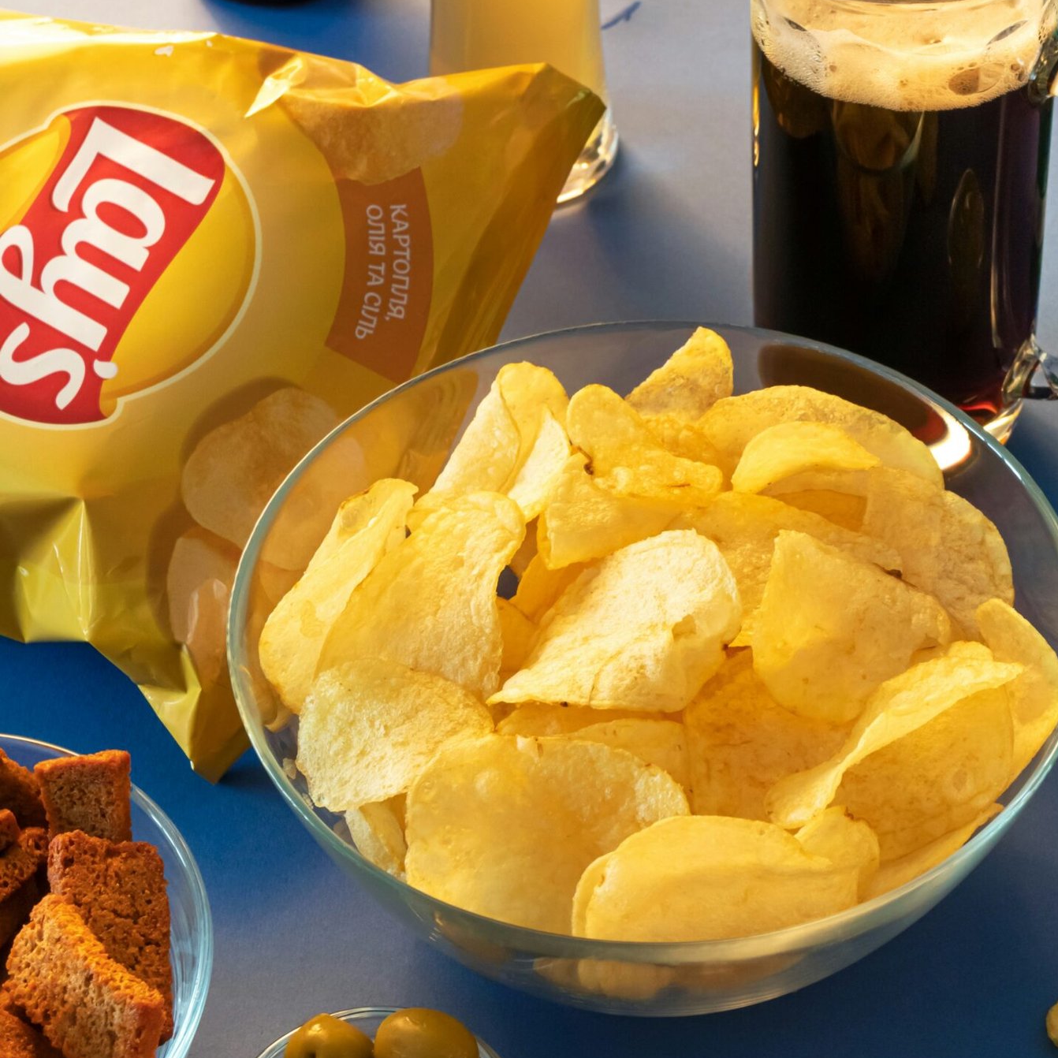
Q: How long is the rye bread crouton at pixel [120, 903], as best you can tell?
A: 0.043 m
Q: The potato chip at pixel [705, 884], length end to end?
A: 0.050 m
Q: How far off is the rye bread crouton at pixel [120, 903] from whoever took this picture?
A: 0.594 m
